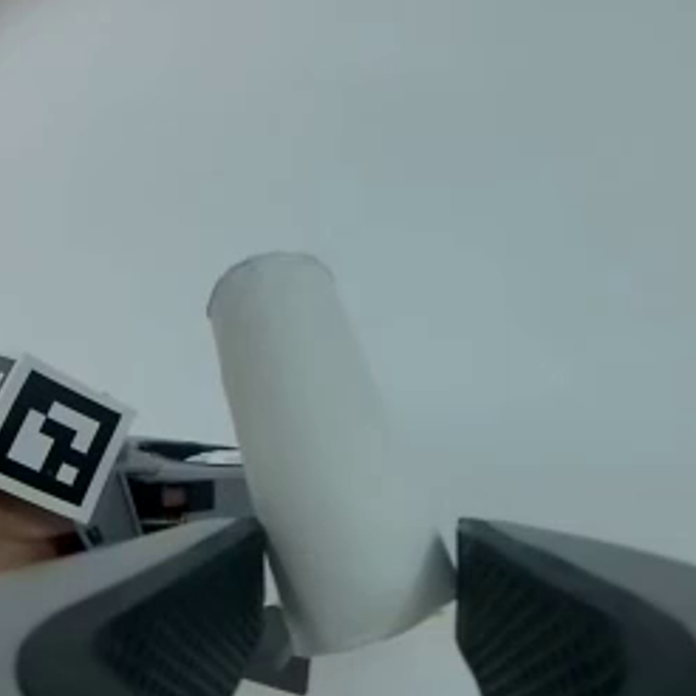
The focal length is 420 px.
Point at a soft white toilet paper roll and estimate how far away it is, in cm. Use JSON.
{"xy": [363, 567], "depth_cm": 9.7}
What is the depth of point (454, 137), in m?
0.414
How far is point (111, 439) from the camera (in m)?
0.190
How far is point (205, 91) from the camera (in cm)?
51.4
